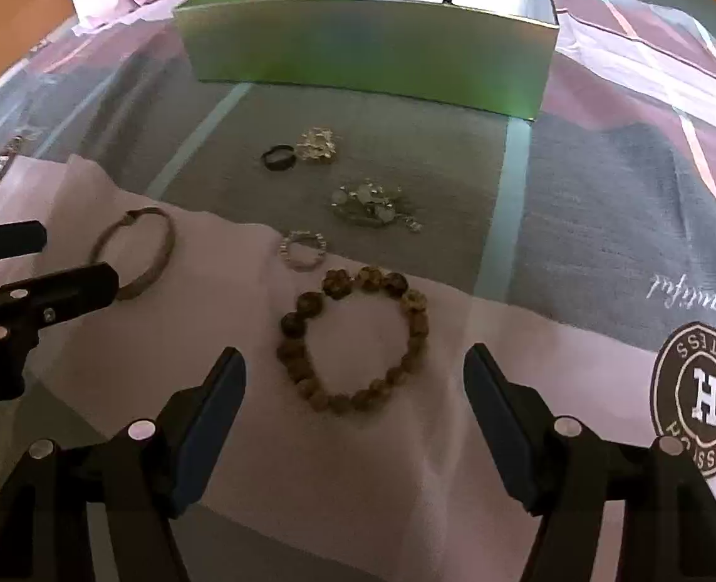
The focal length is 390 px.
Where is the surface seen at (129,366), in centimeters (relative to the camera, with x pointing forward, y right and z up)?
(16.0, -10.9, -3.9)

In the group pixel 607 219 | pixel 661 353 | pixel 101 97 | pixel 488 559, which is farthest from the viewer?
pixel 101 97

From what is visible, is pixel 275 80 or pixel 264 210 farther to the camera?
pixel 275 80

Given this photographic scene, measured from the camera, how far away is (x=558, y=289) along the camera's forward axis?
0.540 feet

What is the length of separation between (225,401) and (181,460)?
29 millimetres

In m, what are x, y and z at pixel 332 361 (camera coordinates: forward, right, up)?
(0.157, -0.011, -0.029)

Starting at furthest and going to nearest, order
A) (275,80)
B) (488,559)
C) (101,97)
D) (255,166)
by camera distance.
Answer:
1. (101,97)
2. (275,80)
3. (255,166)
4. (488,559)

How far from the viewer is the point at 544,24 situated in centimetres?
15.5

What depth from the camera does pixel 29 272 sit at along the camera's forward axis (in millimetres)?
189

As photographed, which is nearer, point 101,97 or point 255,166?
point 255,166

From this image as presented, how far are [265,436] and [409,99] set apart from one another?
0.721 ft

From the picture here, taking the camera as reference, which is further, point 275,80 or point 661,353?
point 275,80

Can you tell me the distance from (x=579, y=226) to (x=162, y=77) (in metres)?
0.357

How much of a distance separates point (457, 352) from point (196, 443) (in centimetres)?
11.0

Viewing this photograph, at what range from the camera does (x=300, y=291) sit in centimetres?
17.4

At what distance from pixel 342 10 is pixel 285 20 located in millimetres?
41

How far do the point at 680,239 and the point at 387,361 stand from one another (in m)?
0.185

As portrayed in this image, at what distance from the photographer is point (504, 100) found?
0.689 ft

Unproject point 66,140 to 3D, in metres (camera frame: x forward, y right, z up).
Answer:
(0.256, -0.267, 0.129)

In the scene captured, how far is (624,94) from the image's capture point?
234mm

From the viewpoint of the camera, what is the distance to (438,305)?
16.6 centimetres

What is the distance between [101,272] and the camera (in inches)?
4.97

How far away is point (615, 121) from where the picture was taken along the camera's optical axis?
211 millimetres
